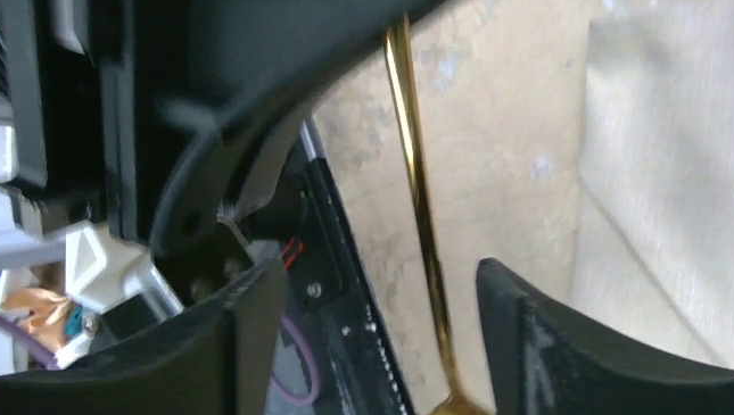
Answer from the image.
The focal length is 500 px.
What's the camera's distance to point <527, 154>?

It's 0.324 meters away.

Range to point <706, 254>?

Approximately 0.225 meters.

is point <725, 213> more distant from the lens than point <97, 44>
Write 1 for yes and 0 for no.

1

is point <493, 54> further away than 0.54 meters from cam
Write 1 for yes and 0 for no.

0

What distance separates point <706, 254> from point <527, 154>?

My estimate is 0.126 meters.

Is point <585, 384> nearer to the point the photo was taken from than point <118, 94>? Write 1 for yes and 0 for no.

1

